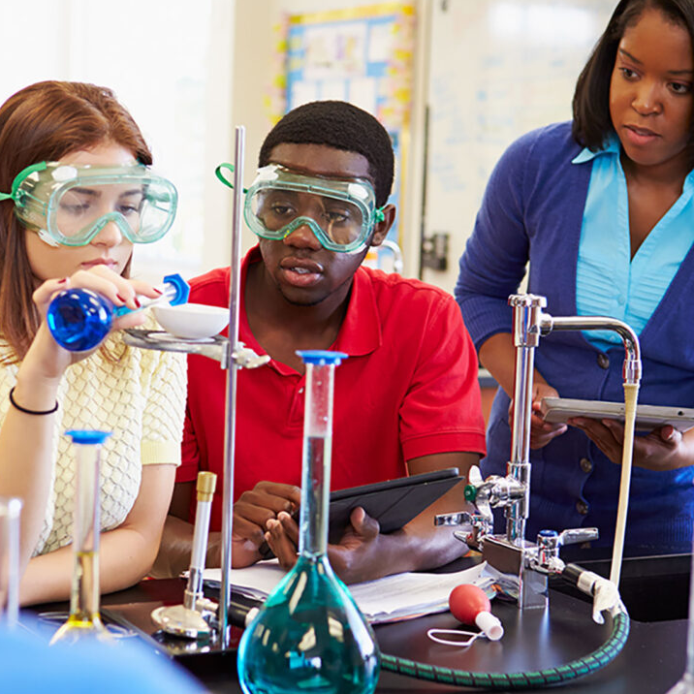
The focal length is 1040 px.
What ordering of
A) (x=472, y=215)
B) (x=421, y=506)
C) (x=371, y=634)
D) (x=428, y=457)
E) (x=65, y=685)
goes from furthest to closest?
(x=472, y=215), (x=428, y=457), (x=421, y=506), (x=371, y=634), (x=65, y=685)

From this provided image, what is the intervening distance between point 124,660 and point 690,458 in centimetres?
159

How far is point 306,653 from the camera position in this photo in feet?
2.96

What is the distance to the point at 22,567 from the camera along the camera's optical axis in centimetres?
125

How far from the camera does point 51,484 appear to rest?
141cm

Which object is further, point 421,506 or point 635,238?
point 635,238

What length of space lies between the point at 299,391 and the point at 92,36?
4941mm

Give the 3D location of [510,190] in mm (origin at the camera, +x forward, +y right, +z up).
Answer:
(2005, 316, 303)

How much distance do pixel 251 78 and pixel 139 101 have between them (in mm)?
1354

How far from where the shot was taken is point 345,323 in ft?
5.94

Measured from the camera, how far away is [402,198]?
4236 millimetres

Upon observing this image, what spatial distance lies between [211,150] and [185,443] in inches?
134

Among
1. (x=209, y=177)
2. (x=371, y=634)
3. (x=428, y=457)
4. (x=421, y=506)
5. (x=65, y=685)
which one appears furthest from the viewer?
(x=209, y=177)

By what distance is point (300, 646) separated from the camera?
90cm

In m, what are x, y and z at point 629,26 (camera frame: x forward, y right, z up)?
(1.81, 0.49, 0.56)

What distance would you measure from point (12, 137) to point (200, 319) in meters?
0.59

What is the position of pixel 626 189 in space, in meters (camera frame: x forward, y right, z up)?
(1.92, 0.52, 0.29)

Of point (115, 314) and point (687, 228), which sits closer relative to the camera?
point (115, 314)

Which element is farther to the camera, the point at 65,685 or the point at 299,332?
the point at 299,332

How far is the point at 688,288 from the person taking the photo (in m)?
1.84

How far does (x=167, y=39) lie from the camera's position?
5627mm

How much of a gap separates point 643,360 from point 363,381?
1.69 feet

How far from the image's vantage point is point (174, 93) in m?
5.61
